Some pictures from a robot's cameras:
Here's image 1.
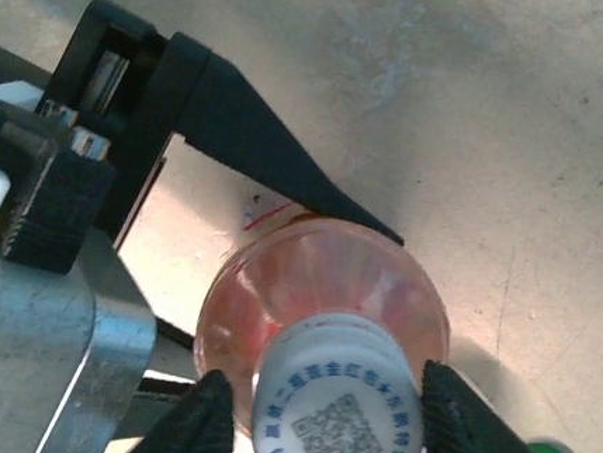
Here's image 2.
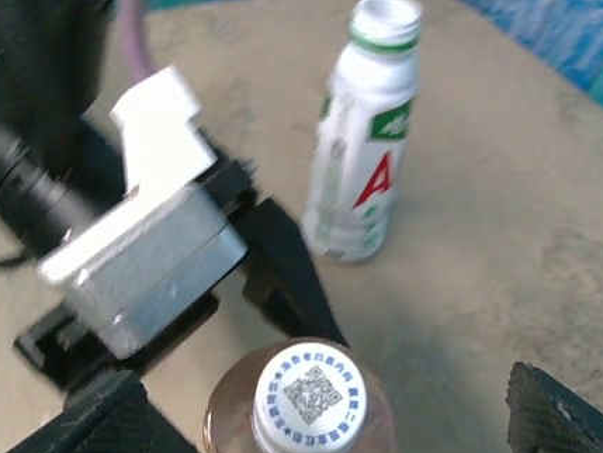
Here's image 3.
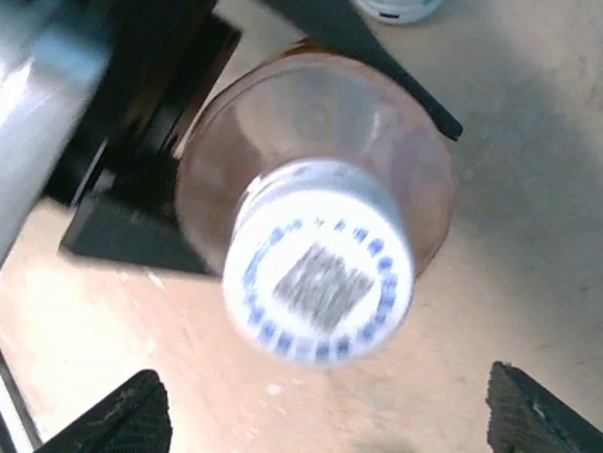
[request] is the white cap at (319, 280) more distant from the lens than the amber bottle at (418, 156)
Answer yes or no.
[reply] no
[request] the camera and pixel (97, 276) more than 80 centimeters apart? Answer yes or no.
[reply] no
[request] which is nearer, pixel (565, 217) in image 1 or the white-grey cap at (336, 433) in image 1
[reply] the white-grey cap at (336, 433) in image 1
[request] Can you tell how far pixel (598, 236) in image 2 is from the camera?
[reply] approx. 47.6 centimeters
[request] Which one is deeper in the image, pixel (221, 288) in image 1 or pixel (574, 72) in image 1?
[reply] pixel (574, 72) in image 1
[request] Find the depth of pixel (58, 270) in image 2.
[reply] approx. 13.2 centimeters
